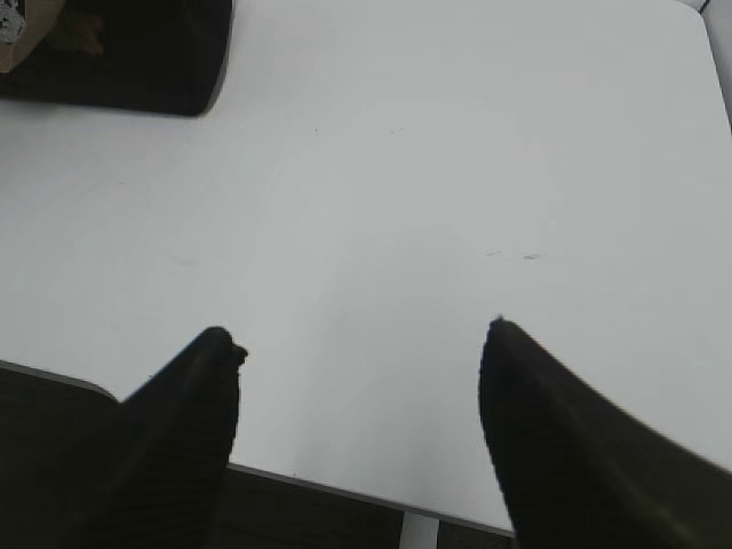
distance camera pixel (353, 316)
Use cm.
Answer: ~35.9 cm
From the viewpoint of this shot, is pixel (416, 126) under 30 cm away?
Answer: no
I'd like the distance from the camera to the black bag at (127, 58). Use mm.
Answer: ~403 mm
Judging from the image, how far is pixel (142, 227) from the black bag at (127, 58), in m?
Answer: ~0.126 m
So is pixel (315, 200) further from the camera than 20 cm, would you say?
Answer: yes
